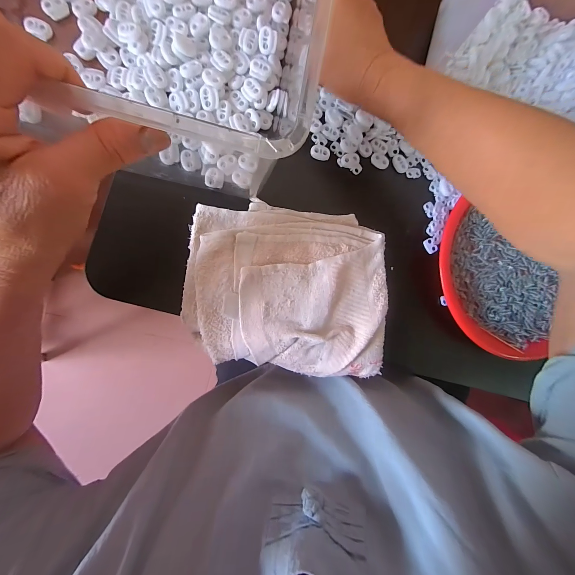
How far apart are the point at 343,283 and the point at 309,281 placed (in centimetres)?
3.8

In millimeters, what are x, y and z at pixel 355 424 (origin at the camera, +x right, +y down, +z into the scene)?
(65, 130, 243)

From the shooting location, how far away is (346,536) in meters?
0.17

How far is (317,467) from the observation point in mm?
224

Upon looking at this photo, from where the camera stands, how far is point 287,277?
10.61 inches

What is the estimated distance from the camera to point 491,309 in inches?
12.63

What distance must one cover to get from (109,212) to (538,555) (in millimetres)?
390

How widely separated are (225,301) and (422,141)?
23.2 centimetres

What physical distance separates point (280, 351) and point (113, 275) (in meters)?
0.20

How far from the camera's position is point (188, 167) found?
0.26 metres

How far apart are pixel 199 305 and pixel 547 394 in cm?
27.9

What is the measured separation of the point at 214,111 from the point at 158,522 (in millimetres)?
359

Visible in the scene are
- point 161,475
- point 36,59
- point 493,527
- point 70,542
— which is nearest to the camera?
point 36,59

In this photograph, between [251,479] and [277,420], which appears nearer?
[251,479]

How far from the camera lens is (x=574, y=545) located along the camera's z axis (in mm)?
115

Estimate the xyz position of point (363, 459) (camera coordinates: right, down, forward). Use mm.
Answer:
(65, 146, 218)

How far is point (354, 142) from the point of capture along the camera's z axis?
0.969 feet

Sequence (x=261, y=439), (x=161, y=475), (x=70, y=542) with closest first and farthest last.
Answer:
(x=70, y=542) < (x=161, y=475) < (x=261, y=439)

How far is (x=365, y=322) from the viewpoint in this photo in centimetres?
28.0

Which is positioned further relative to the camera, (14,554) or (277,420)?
(277,420)

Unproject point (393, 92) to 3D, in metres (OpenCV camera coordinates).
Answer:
(0.091, -0.168, 0.219)

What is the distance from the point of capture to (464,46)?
0.29m
